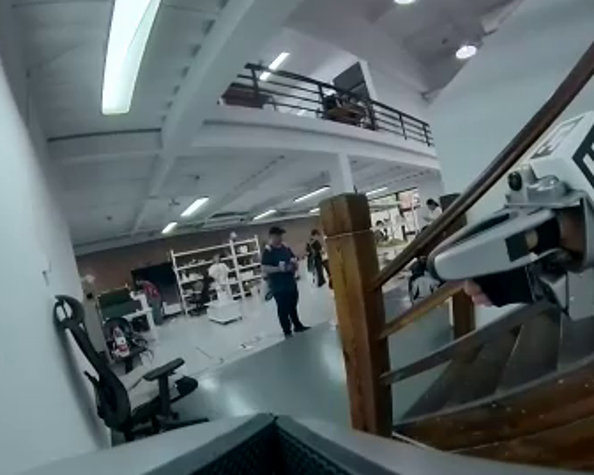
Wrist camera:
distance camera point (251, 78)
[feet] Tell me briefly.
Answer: The camera depth at point (251, 78) is 11.6 ft.
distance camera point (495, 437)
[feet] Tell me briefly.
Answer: The camera depth at point (495, 437) is 2.5 ft.
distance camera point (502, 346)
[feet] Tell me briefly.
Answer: The camera depth at point (502, 346) is 4.2 ft.
